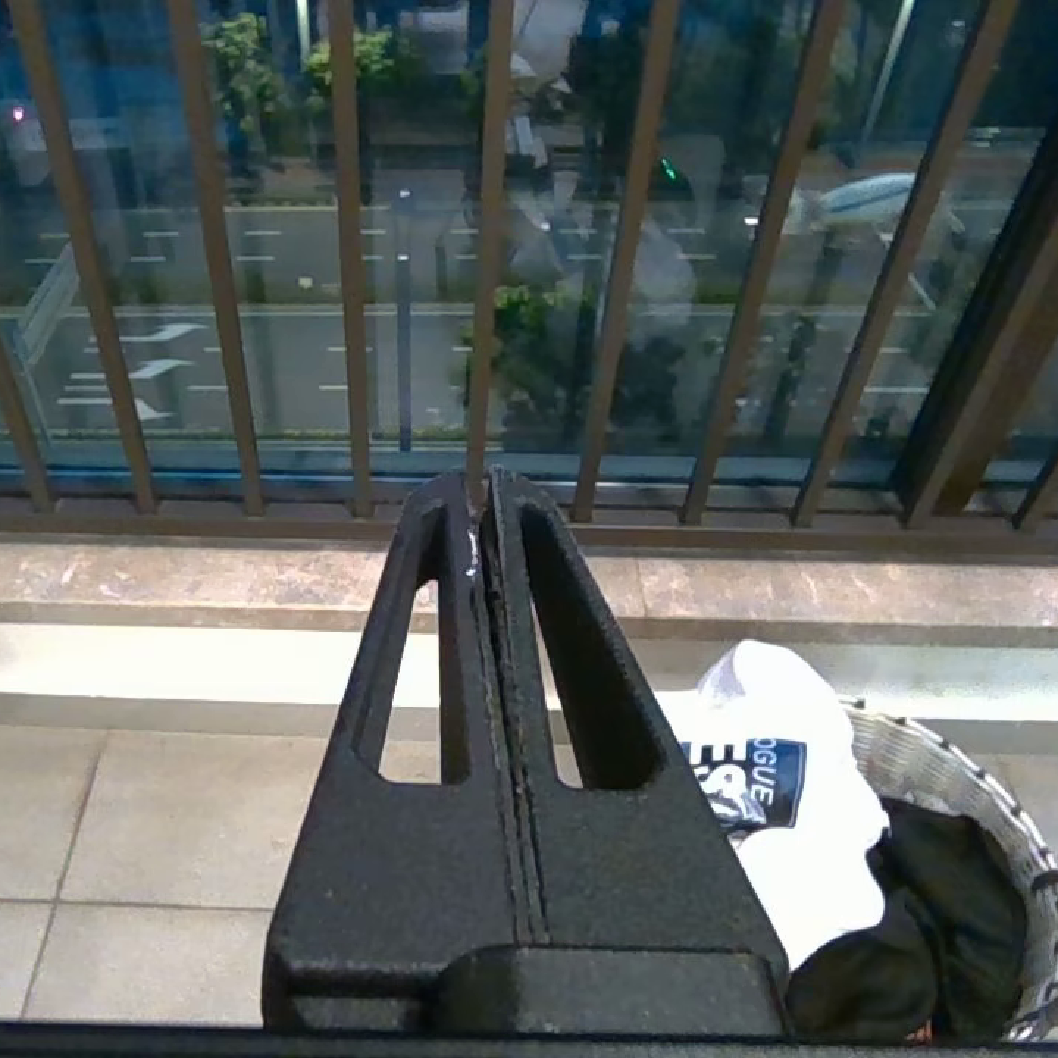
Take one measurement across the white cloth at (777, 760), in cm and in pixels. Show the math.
Physical size ≈ 25.4 cm
Edges: (725, 655), (861, 927)
Size in the image = √((861 − 725)² + (927 − 655)²) = 304 px
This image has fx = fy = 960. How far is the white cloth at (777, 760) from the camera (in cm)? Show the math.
Depth = focal length × physical size / size in the image = 960 × 25.4 / 304 = 80.2 cm
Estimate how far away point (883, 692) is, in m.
1.197
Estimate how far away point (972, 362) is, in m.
0.972
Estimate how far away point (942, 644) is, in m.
1.087
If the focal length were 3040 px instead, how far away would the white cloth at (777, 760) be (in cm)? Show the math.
Depth = focal length × physical size / size in the image = 3040 × 25.4 / 304 = 254.0 cm
